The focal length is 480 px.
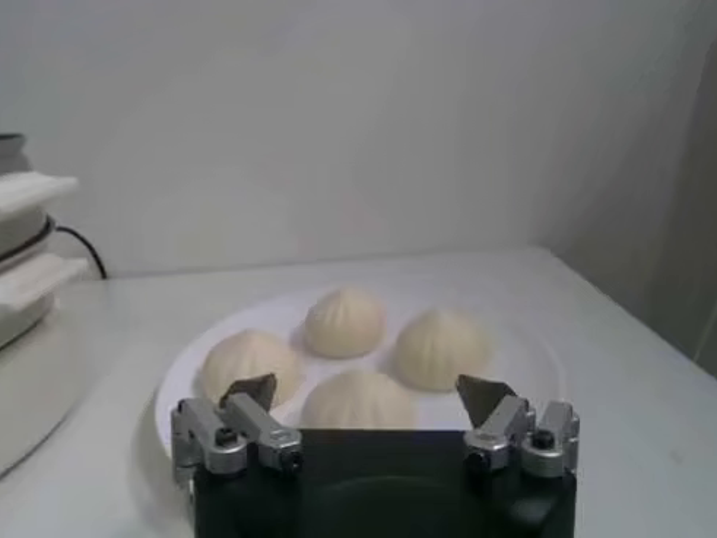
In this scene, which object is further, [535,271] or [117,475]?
[535,271]

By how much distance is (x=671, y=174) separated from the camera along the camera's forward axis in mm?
591

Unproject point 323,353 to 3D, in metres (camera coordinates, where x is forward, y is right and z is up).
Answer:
(0.455, -0.034, -0.080)

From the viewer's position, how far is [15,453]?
33.4 centimetres

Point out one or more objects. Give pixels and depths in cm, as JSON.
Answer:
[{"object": "buns", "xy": [345, 325], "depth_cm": 44.4}]

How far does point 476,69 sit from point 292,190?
26.0 cm

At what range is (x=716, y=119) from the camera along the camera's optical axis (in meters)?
0.565

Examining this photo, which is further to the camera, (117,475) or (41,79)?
(41,79)

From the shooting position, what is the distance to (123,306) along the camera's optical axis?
59.7 centimetres

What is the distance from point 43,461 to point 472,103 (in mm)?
545

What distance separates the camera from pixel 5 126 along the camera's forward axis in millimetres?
586

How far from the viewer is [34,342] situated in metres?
0.352

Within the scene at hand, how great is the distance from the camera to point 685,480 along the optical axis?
0.359 metres

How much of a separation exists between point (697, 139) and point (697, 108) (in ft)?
0.117

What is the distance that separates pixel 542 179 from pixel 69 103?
1.935 ft

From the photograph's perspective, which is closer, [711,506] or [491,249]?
[711,506]

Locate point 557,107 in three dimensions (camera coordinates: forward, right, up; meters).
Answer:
(0.563, 0.232, 0.188)

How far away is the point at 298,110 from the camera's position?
1.870ft
